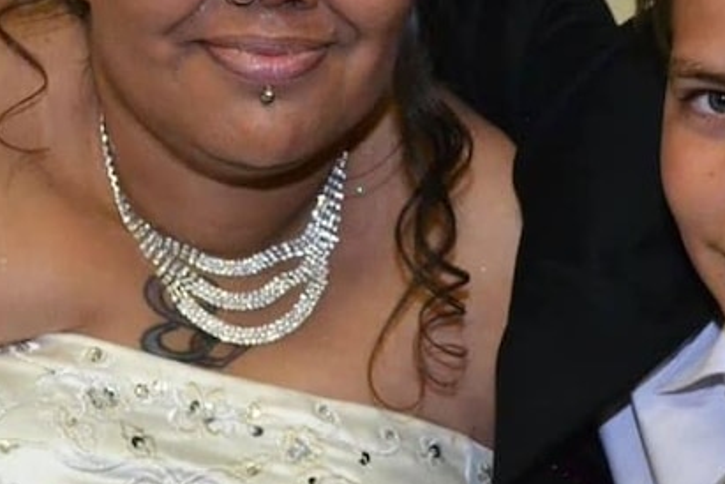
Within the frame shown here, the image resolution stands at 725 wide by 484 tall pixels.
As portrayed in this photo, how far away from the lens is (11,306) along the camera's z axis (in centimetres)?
173

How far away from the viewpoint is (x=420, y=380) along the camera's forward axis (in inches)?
71.1

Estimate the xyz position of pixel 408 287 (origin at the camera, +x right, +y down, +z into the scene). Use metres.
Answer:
(0.04, 0.04, 1.83)

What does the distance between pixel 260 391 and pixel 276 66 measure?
11.4 inches

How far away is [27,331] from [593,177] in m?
0.50

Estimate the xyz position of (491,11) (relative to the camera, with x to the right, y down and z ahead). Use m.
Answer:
(0.12, -0.21, 1.88)

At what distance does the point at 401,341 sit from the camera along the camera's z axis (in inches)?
71.2

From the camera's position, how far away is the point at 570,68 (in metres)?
1.80

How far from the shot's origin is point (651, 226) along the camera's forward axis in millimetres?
1668

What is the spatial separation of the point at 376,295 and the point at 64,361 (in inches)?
11.2

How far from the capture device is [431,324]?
1.81 m

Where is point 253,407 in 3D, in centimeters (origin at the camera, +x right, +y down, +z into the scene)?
(-9, 14, 173)

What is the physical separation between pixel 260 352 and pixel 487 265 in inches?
8.6

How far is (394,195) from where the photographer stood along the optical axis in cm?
186

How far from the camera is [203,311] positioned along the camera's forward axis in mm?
1775

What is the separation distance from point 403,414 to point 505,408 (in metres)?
0.16

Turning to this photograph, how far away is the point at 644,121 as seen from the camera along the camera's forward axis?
66.9 inches

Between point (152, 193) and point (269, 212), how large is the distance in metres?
0.10
